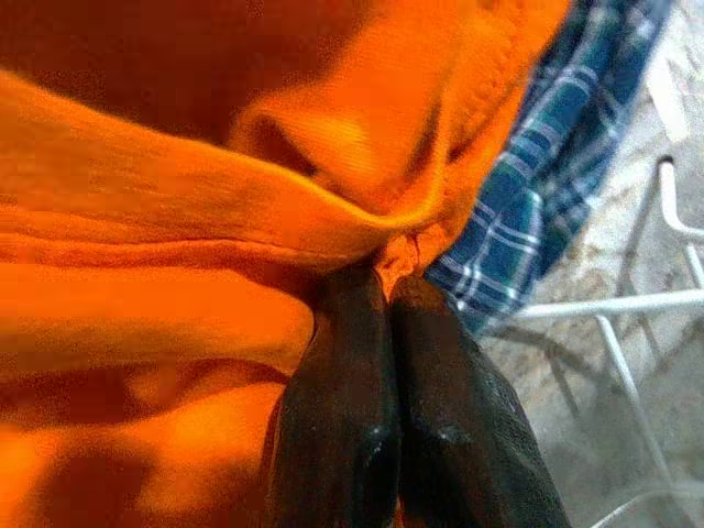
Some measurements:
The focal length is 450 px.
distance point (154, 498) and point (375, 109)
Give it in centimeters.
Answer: My estimate is 8.4 centimeters.
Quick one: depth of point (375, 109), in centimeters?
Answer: About 7.3 centimeters from the camera.
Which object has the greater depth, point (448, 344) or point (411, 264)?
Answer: point (411, 264)
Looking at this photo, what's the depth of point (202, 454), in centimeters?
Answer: I'd say 8.9 centimeters.
